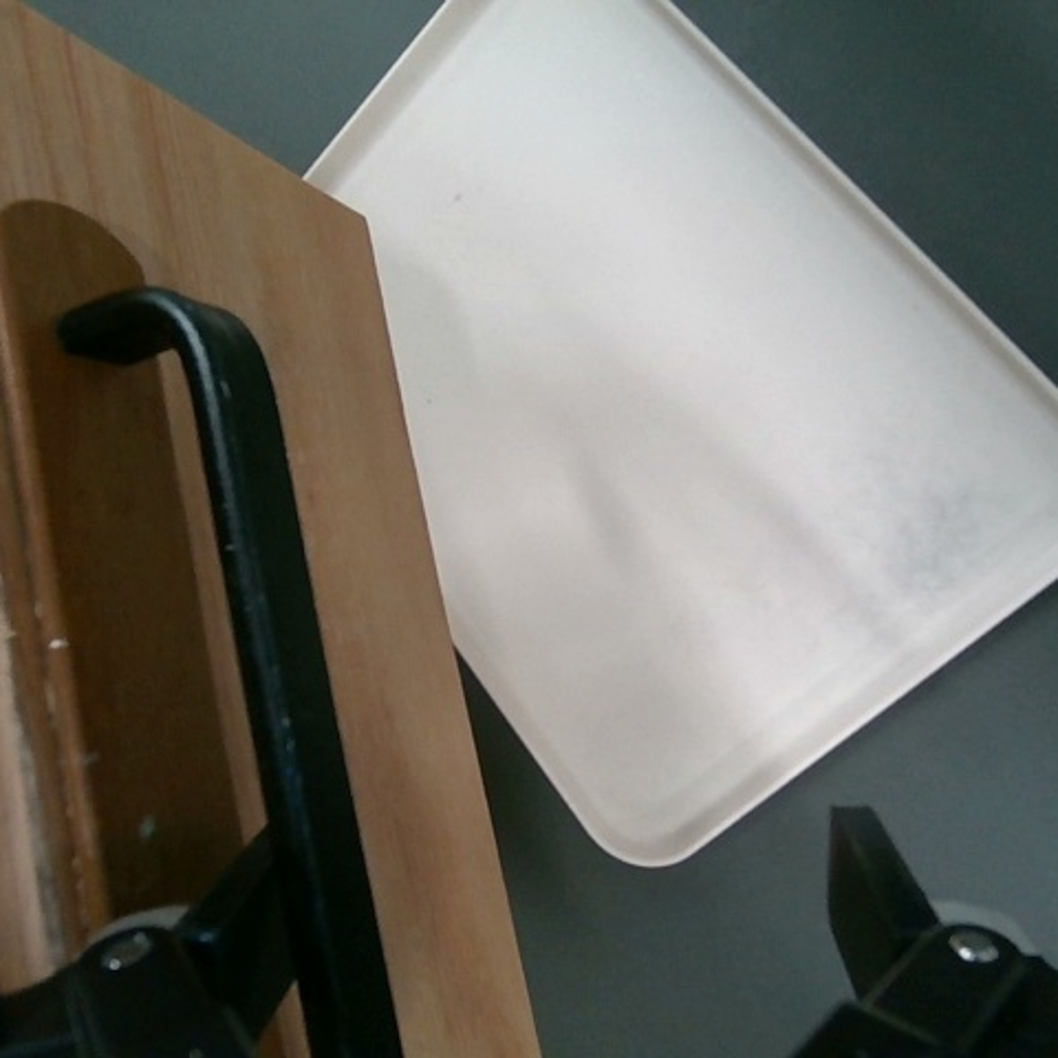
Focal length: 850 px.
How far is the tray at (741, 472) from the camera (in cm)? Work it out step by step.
True span ≈ 38.3 cm
Edges: (404, 56), (895, 699)
Span in pixels = √((895 - 404)² + (699 - 56)²) = 809 px
Distance from the camera = focal length × true span / span in pixels = 850 × 38.3 / 809 = 40.2 cm
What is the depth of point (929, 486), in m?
0.344
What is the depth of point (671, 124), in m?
0.382
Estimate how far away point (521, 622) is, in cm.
40.6
